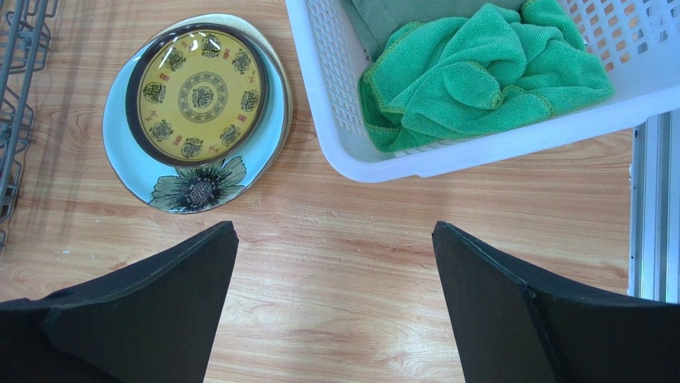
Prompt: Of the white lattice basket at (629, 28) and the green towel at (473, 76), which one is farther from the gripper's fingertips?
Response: the white lattice basket

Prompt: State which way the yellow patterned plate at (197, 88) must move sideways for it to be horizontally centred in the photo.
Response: right

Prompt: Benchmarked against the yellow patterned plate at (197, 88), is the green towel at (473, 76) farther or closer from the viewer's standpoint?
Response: closer

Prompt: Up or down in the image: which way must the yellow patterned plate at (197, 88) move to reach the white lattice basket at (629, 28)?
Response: up

